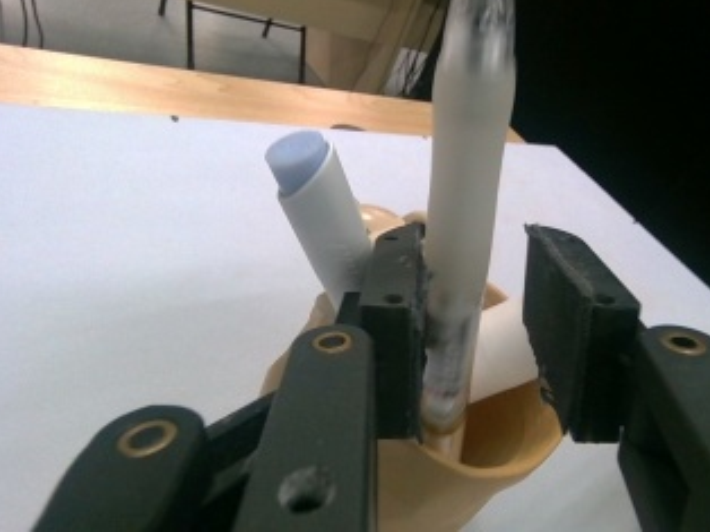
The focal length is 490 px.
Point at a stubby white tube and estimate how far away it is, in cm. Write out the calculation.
Pixel: (322, 222)
Opposite edges: (293, 229), (357, 201)
Size in pixels = sqrt((357 - 293)^2 + (229 - 201)^2) = 70 px
Physical size: about 1.3 cm
Depth = focal length * physical size / size in pixels = 490 * 1.3 / 70 = 9.1 cm
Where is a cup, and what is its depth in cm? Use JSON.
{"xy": [489, 453], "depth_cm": 16.0}
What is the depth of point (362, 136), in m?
0.374
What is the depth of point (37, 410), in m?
0.153
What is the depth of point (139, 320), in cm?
19.0
